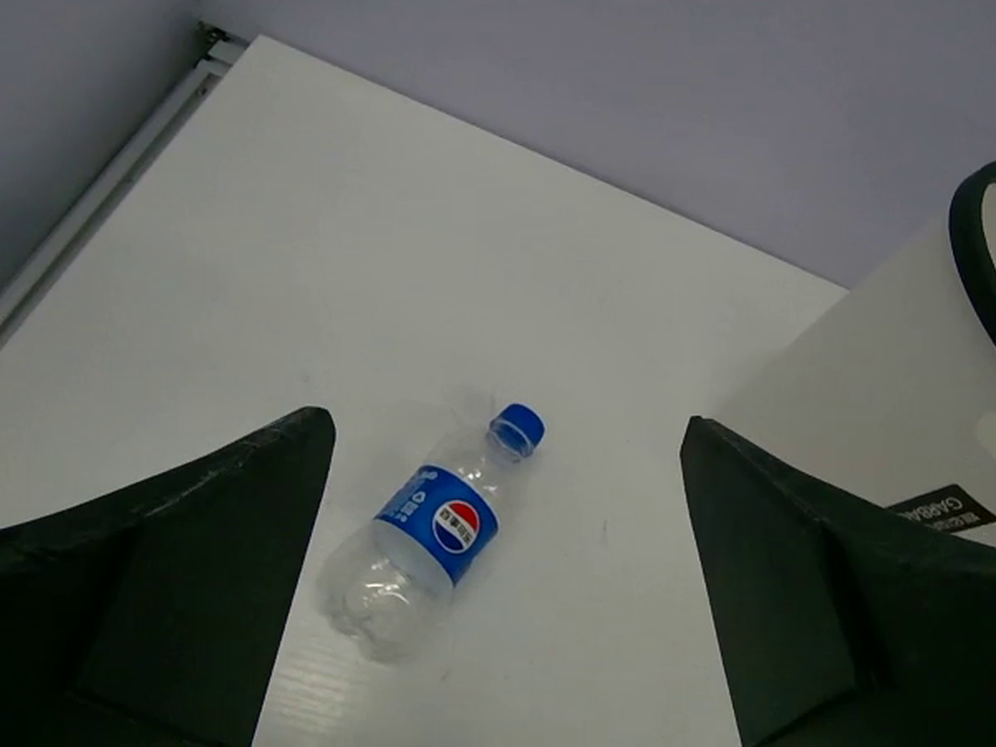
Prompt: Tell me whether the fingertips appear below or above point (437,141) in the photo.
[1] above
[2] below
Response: 2

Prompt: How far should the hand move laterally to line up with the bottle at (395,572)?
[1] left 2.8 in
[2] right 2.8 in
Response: 1

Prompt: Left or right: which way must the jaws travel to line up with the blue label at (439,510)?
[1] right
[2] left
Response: 2

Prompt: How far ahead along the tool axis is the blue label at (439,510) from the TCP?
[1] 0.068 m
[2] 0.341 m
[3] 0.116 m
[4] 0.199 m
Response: 1

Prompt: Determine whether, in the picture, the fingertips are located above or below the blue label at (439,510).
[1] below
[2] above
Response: 2

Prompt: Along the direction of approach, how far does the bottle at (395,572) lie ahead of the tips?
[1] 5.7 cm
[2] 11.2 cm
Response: 1

